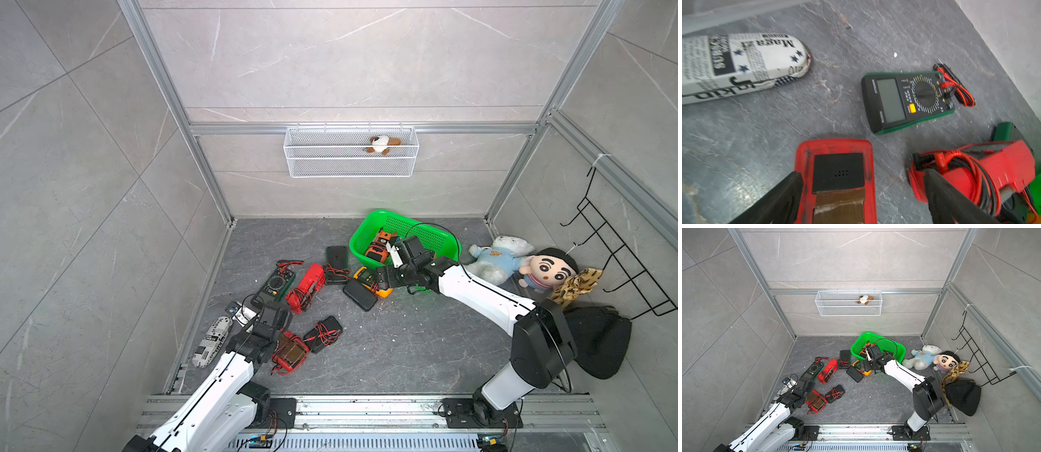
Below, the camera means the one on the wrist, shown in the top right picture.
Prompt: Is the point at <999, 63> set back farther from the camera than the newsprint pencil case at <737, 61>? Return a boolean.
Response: True

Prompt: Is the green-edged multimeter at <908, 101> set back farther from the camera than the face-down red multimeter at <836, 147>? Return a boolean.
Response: True

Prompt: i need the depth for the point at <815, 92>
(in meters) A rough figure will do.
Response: 0.19m.

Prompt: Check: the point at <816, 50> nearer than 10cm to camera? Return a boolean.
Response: False

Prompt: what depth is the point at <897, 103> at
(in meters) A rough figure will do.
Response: 0.20m.

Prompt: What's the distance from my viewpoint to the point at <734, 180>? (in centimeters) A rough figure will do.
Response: 14cm.

